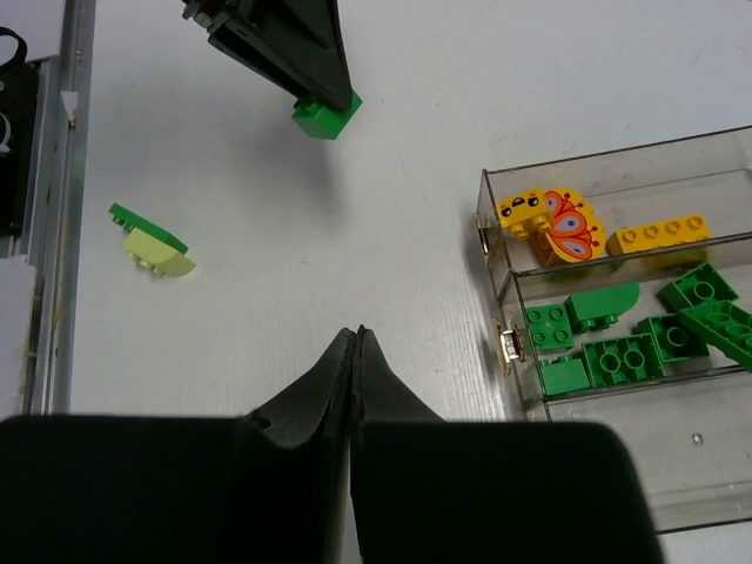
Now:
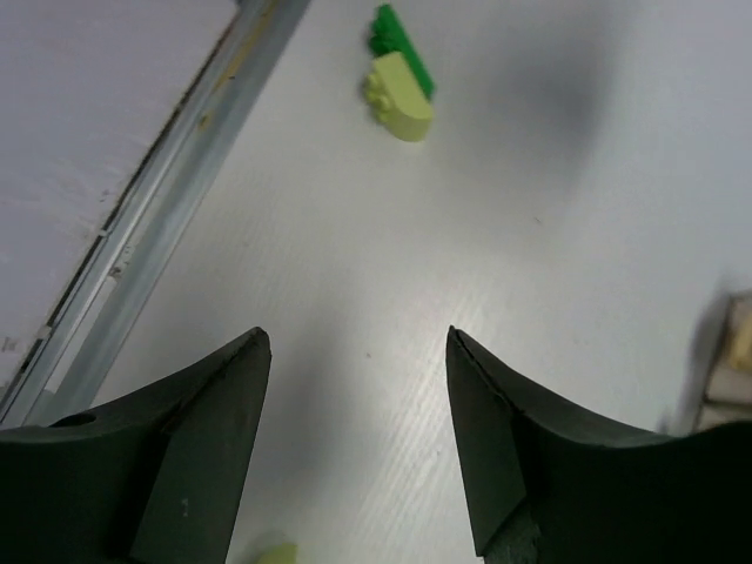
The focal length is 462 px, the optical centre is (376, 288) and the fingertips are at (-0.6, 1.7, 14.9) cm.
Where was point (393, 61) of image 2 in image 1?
[135, 235]
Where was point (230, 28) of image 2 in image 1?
[42, 280]
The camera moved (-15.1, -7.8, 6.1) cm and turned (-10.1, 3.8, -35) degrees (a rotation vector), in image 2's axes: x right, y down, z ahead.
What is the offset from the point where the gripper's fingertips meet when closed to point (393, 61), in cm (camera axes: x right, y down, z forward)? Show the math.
In image 1: (135, 235)
Lens distortion: small
With the camera's turn undone = (135, 235) rotated by (10.1, -3.8, 35) degrees = (187, -3)
Disparity in x = 187 - 393 = -206 px
Pixels from centre = 187 - 376 = -189 px
Depth = (focal length × move right - pixels from centre × move ahead) / disparity = (462 × (-15.1) - (-189) × 6.1) / (-206) = (-6976.2 - (-1152.9)) / (-206) = -5823.3 / (-206) = 28.3 cm
Right of the camera = (x - centre x) × depth / focal length = (393 - 376) × 28.3 / 462 = 1.0 cm
Down from the camera = (y - centre y) × depth / focal length = (61 - 288) × 28.3 / 462 = -13.9 cm
From the fingertips = (right, down, depth) - fingertips = (1.0, -13.9, 28.3) - (-0.6, 1.7, 14.9) = (1.6, -15.6, 13.4) cm
Would closing now pinch that exact spot? no
